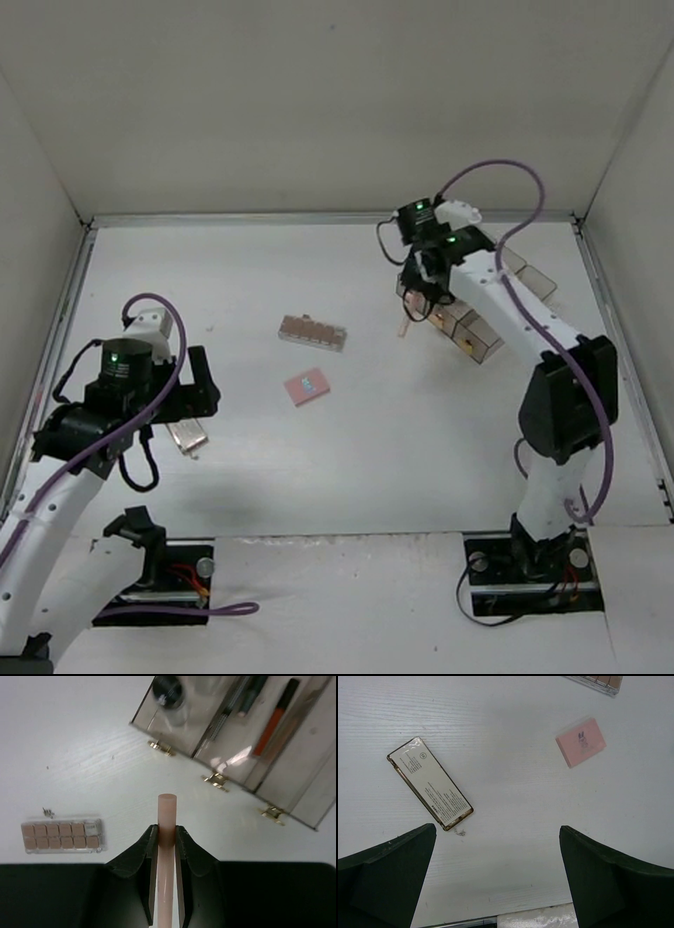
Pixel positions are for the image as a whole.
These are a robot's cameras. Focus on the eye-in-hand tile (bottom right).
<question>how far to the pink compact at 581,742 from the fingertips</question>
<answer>24.9 cm.</answer>
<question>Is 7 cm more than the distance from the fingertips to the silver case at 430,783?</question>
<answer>No.</answer>
